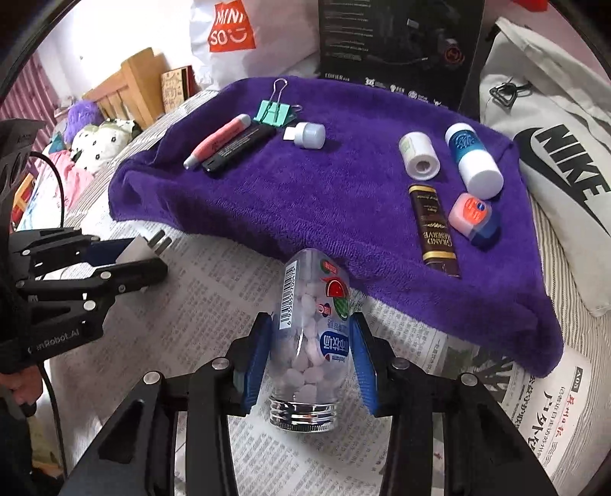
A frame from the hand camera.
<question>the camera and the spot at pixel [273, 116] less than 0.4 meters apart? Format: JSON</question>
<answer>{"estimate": true}</answer>
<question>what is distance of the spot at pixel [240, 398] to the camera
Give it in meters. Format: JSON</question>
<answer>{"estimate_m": 0.064}</answer>
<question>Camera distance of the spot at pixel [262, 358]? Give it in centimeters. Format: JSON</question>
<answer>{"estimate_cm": 9.0}</answer>
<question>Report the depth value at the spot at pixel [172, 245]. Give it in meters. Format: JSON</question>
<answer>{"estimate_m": 0.158}</answer>
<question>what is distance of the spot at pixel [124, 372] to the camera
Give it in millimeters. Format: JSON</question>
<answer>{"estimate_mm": 108}</answer>
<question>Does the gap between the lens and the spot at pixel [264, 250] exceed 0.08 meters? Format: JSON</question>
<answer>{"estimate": true}</answer>
